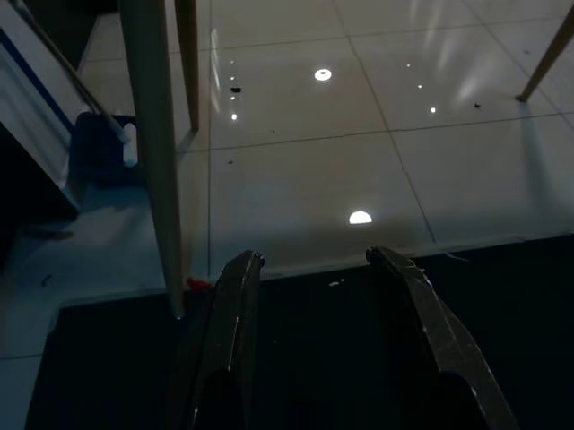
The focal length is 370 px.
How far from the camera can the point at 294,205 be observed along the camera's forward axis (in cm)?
100.9

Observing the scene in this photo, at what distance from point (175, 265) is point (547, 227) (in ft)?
3.020

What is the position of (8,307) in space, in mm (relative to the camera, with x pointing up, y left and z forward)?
(-220, 657, 848)

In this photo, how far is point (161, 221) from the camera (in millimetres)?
598

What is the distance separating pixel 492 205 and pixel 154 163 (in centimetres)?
87.9

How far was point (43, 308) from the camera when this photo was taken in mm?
846

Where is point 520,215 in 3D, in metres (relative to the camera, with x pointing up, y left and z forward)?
(-0.007, -0.605, 0.977)

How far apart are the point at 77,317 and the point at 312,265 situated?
55.1 cm

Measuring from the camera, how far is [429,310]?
0.253 ft

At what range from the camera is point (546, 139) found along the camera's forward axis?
115.0cm

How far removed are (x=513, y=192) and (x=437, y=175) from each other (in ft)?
0.678

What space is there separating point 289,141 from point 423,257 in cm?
53.2

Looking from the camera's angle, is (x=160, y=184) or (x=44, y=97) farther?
(x=44, y=97)

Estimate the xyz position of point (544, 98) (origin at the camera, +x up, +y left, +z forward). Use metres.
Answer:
(0.391, -0.865, 1.265)

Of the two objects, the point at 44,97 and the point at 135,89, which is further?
the point at 44,97

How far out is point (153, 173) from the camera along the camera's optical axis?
0.532 metres

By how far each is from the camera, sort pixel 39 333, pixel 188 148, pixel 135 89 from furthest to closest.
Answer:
pixel 188 148, pixel 39 333, pixel 135 89

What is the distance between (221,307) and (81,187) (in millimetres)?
1102

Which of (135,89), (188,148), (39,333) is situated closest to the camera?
(135,89)

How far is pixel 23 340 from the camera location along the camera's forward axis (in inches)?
31.73

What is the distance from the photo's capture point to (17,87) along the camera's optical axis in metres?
0.827

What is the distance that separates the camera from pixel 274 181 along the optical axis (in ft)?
3.484
